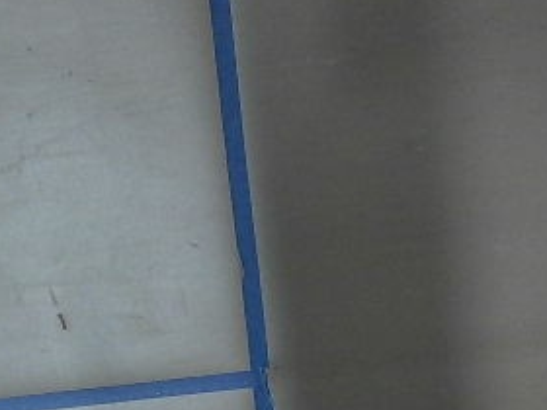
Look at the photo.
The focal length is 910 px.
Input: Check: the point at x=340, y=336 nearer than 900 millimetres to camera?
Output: Yep
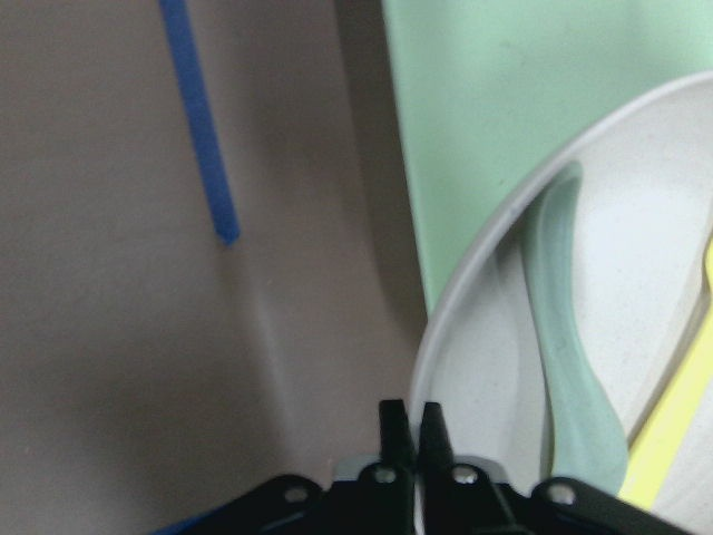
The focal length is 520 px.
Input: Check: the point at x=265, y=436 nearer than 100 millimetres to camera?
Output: Nope
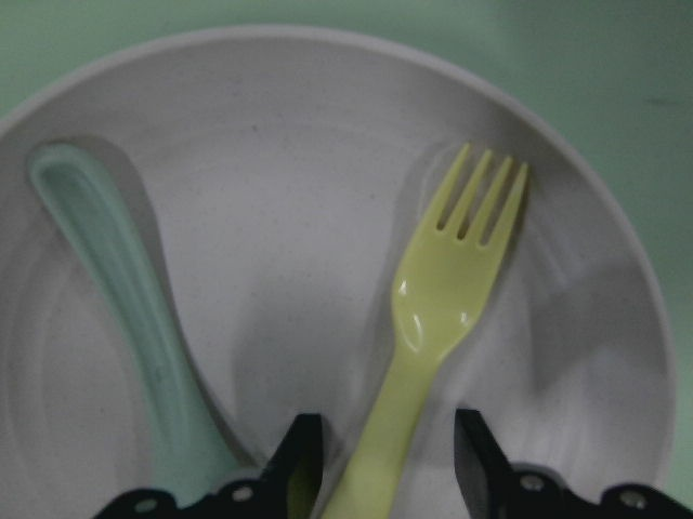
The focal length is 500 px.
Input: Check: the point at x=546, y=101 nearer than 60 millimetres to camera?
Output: Nope
